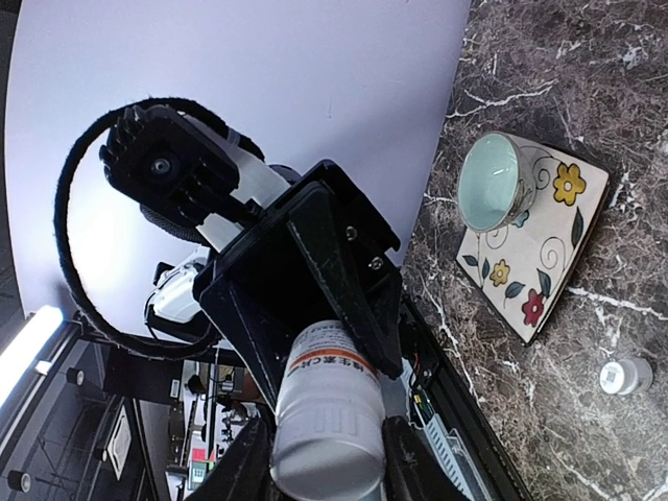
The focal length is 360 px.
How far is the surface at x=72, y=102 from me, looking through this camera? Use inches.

22.2 inches.

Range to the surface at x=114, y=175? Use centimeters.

11.5 centimeters.

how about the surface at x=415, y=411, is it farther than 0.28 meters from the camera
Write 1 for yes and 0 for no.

1

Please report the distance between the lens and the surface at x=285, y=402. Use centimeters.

9.5 centimeters.

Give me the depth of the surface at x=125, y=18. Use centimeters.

51.9 centimeters.

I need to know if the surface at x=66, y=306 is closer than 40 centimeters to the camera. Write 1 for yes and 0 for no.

0

